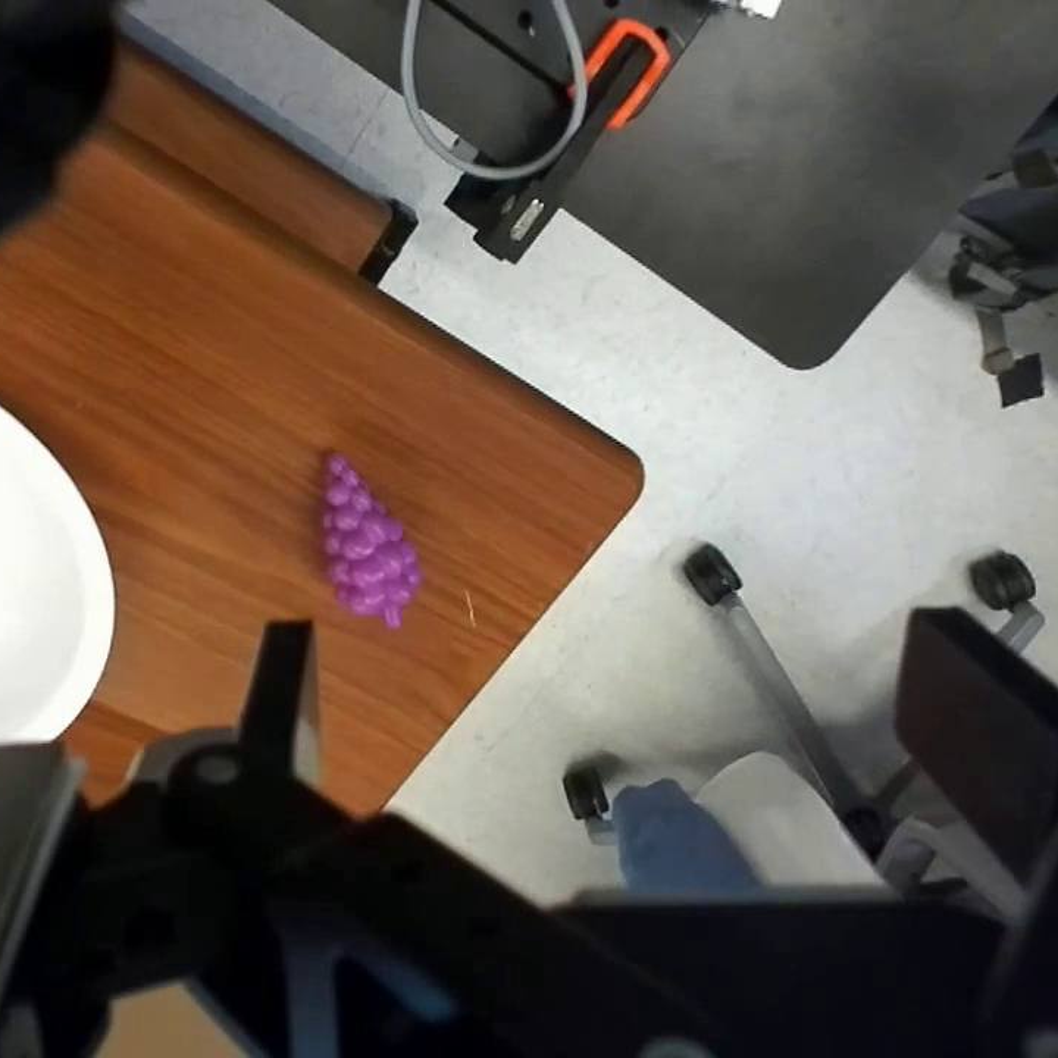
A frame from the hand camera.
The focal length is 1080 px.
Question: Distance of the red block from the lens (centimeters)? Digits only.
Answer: Not found.

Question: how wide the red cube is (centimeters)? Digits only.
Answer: No red cube in view.

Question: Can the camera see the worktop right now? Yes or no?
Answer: Yes.

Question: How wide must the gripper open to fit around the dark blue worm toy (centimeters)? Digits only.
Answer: Can't see any dark blue worm toy.

